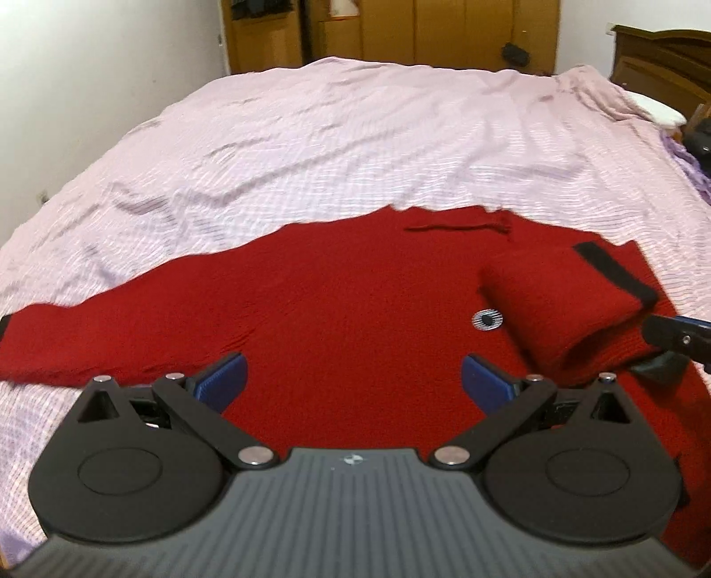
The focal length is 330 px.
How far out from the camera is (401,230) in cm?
34.4

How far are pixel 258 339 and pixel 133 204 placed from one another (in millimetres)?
340

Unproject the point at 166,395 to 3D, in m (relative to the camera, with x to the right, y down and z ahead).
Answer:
(-0.053, 0.032, 0.078)

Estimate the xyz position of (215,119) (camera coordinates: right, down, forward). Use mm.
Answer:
(-346, -396, 696)

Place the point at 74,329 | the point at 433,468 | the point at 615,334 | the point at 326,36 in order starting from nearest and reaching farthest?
the point at 433,468
the point at 615,334
the point at 74,329
the point at 326,36

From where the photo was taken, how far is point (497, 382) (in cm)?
10.3

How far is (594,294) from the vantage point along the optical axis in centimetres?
22.3

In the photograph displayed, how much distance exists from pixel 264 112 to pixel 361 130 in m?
0.291

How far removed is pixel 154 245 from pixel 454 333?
0.351m

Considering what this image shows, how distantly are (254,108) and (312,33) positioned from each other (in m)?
2.559

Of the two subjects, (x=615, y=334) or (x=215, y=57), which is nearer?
(x=615, y=334)

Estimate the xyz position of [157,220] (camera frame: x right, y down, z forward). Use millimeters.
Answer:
(-264, -80, 381)

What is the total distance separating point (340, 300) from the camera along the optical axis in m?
0.277

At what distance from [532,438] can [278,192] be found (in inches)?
16.23

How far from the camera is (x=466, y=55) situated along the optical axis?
81.55 inches

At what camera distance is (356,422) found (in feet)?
0.662

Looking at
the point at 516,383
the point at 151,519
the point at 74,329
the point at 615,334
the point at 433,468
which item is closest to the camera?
the point at 151,519

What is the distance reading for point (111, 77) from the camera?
138.5 centimetres

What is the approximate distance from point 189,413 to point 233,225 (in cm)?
32.6

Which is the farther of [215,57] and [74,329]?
[215,57]

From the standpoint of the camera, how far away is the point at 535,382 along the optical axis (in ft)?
0.290

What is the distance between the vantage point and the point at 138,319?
10.07 inches

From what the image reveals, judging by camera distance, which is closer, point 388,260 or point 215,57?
point 388,260
